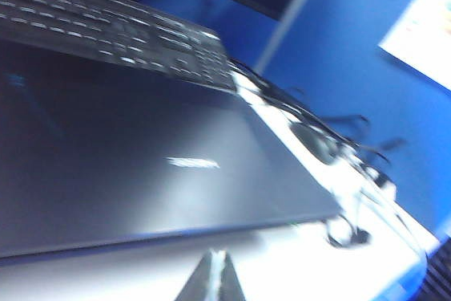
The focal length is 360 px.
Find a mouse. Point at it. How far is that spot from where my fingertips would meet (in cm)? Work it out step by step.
Where the fingertips would meet: pixel (217, 255), depth ≈ 9.5 cm
Mouse: pixel (323, 146), depth ≈ 57.2 cm
Forward = object depth - fingertip depth = 57.2 - 9.5 = 47.7 cm
Right of the fingertips ≈ 12.0 cm
Down from the fingertips ≈ 2.0 cm
Straight-line distance = √(forward² + right² + down²) = √(47.7² + 12.0² + 2.0²) = 49.2 cm
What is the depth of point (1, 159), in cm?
23.4
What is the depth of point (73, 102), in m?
0.329
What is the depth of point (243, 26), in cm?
89.9
